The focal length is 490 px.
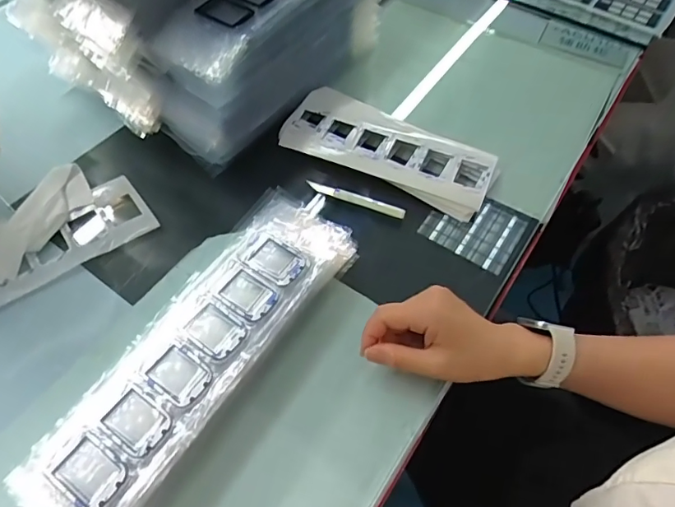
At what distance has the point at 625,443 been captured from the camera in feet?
1.73

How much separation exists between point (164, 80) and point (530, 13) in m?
0.58

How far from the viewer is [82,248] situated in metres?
0.47

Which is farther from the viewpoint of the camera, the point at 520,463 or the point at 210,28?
the point at 520,463

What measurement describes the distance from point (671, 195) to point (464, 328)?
69.6 cm

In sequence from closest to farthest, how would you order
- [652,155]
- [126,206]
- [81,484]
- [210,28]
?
[81,484], [210,28], [126,206], [652,155]

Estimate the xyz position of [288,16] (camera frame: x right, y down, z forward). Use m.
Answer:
(-0.050, -0.238, 0.493)

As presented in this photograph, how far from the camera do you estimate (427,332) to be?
1.246ft

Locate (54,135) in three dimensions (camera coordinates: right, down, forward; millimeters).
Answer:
(-389, -162, 660)

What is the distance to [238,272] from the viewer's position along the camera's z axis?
40.5 cm

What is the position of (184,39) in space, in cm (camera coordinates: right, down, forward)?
(-14.3, -19.9, 45.5)

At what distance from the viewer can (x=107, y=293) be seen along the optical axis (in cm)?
45.4

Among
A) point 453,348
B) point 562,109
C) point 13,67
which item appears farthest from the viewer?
point 562,109

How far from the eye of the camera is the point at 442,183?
0.52 meters

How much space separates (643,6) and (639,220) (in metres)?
0.35

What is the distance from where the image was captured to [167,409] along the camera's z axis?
341mm

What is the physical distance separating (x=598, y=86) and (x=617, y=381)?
46.2 cm

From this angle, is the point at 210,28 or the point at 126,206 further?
the point at 126,206

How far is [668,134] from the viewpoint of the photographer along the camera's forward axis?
3.500ft

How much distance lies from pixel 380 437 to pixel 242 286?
166 millimetres

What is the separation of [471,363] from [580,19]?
659mm

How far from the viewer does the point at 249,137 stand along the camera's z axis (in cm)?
52.8
